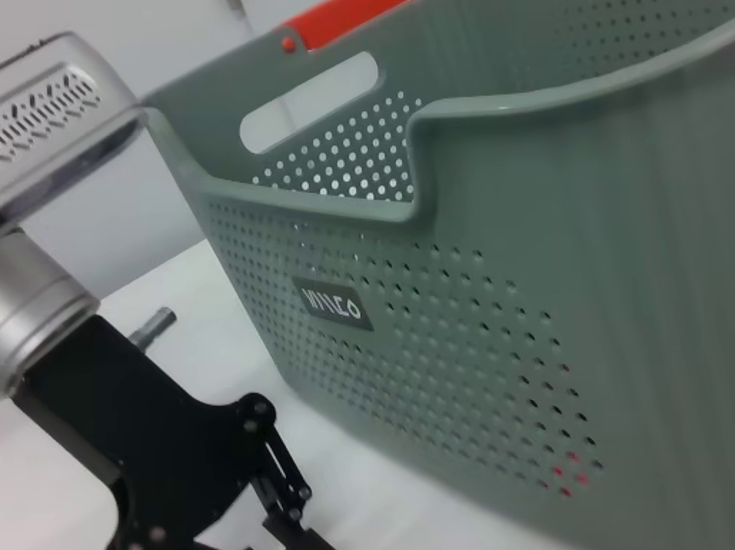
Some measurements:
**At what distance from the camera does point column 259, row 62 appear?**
51.7cm

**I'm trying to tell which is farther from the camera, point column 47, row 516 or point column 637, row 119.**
point column 47, row 516

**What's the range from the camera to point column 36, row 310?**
32.0cm

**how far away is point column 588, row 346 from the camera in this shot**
26.3cm

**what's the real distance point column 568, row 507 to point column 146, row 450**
16.0cm

